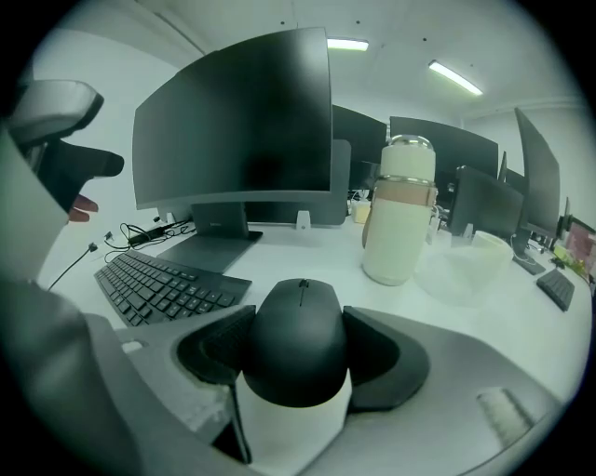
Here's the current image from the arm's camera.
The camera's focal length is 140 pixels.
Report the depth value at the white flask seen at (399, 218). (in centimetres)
15.1
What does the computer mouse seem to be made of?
Black plastic
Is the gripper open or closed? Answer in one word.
Open
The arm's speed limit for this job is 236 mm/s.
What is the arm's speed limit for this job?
The arm's speed limit for this job is 236 mm/s.
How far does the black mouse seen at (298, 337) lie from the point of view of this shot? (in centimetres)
7.9
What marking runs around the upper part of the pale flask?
A brownish-pink band
